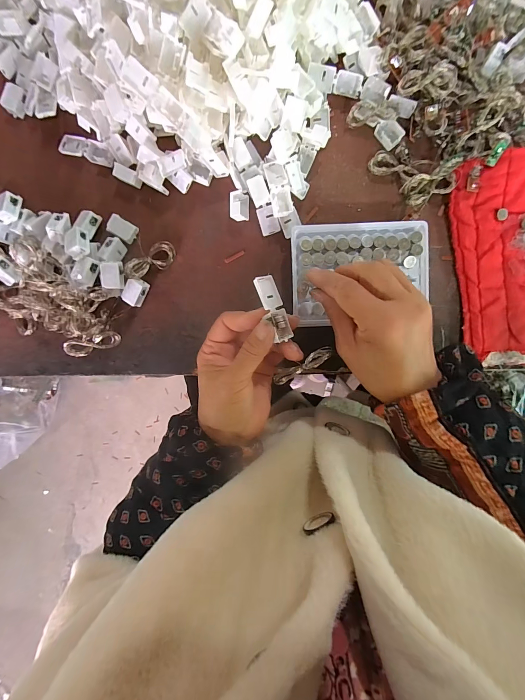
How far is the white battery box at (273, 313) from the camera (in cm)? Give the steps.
Opposite edges: (262, 276), (286, 342)
Real size ≈ 5.9 cm
Size in the image = √((286 - 262)² + (342 - 276)²) = 70 px
Focal length ≈ 310 px
Distance from the camera = focal length × real size / size in the image = 310 × 5.9 / 70 = 26.1 cm
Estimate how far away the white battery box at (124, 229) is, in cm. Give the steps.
Opposite edges: (108, 220), (136, 238)
Real size ≈ 3.5 cm
Size in the image = √((136 - 108)² + (238 - 220)²) = 33 px
Distance from the camera = focal length × real size / size in the image = 310 × 3.5 / 33 = 32.9 cm
